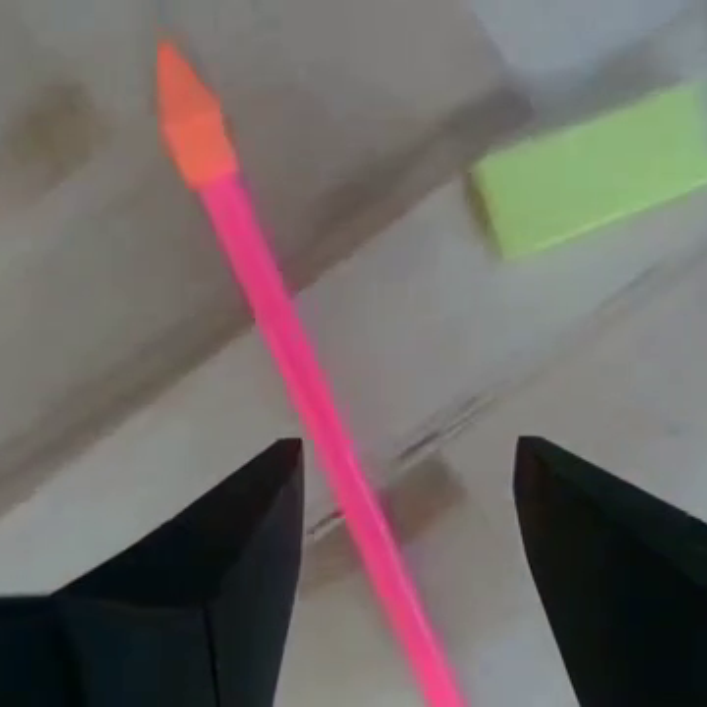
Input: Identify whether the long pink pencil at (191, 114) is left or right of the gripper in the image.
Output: left
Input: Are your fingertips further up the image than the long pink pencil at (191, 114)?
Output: no
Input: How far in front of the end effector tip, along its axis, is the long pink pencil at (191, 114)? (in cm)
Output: 2.9cm
